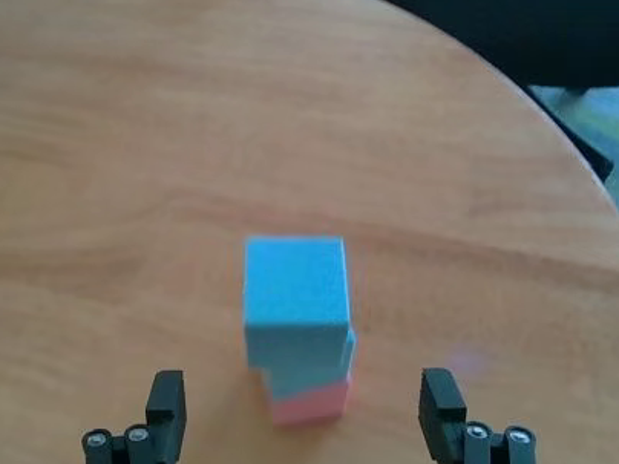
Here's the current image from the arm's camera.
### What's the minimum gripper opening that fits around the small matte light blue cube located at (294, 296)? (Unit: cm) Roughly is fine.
3 centimetres

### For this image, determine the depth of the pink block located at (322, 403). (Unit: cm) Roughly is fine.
23 centimetres

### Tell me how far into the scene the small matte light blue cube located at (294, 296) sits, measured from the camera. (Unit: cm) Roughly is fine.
17 centimetres

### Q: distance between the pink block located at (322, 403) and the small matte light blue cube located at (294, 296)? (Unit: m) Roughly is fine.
0.07 metres

